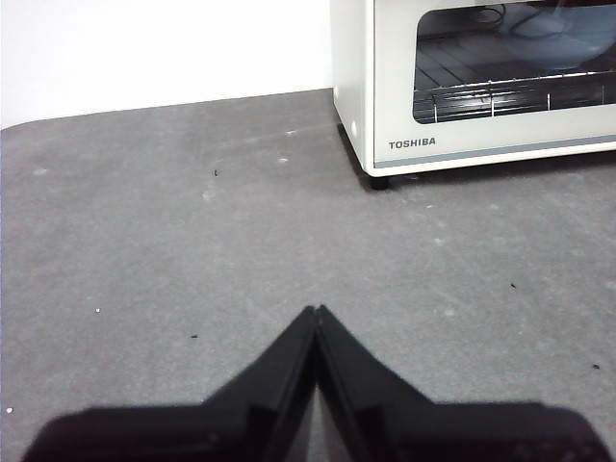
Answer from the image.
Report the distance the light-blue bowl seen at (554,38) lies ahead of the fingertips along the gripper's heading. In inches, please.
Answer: 10.9 inches
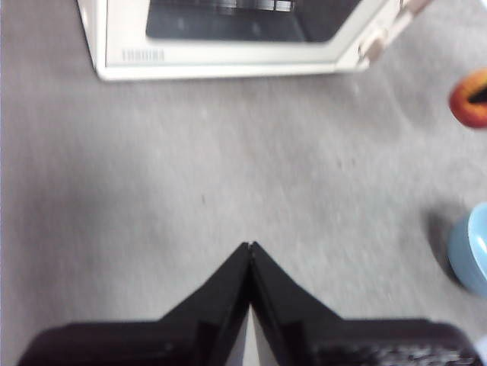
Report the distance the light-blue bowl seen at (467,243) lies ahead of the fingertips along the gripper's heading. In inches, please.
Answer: 9.7 inches
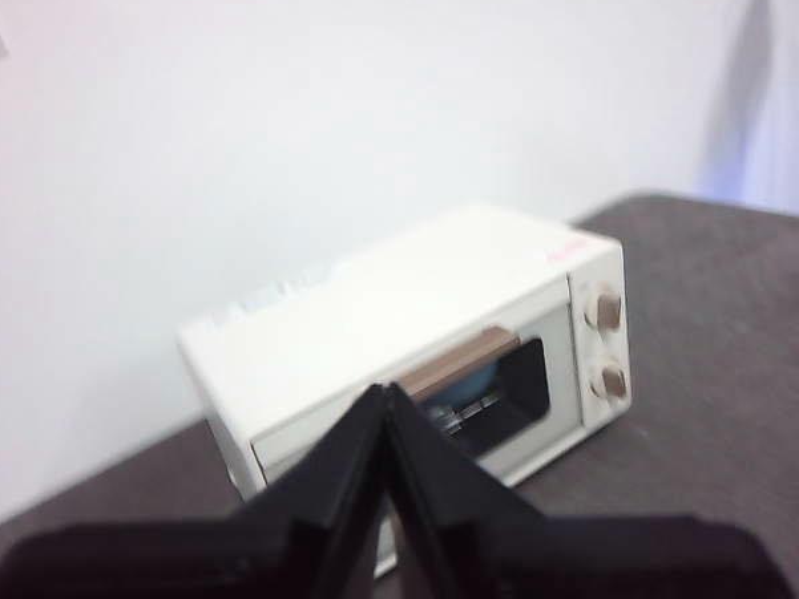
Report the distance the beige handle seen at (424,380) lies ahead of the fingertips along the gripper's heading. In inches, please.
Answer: 10.8 inches
